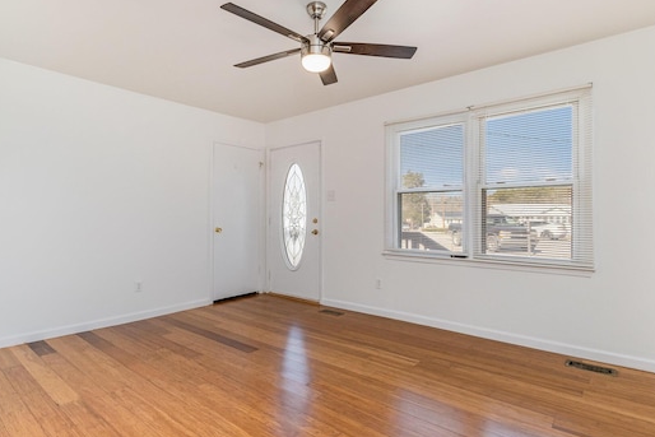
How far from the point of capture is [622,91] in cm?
301

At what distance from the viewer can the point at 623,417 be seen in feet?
7.55

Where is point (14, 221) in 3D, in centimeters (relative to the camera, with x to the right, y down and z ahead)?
(-280, 2, 316)

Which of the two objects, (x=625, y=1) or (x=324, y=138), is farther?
(x=324, y=138)

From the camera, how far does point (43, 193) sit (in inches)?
132

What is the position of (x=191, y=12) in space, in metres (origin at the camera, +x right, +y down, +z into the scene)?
(-0.92, -1.39, 2.44)

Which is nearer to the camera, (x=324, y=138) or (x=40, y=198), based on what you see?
(x=40, y=198)

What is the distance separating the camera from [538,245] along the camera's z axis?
3418 mm

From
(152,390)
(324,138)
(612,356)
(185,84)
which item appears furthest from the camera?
(324,138)

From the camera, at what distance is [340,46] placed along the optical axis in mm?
2359

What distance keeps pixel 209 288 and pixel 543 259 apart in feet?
12.2

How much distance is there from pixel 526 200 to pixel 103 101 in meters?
4.29

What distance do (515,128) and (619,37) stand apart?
94 cm

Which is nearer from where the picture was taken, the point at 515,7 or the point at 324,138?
the point at 515,7

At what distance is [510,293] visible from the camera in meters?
3.52

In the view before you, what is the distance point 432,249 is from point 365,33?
2.30 metres

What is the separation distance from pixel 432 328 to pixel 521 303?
0.89 metres

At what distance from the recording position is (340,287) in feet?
15.3

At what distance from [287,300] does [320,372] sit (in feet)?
7.82

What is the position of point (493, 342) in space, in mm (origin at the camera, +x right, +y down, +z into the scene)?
(1534, 1148, 3549)

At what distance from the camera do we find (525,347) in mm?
3409

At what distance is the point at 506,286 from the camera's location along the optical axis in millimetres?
3542

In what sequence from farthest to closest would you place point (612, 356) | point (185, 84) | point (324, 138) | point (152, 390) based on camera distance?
point (324, 138), point (185, 84), point (612, 356), point (152, 390)
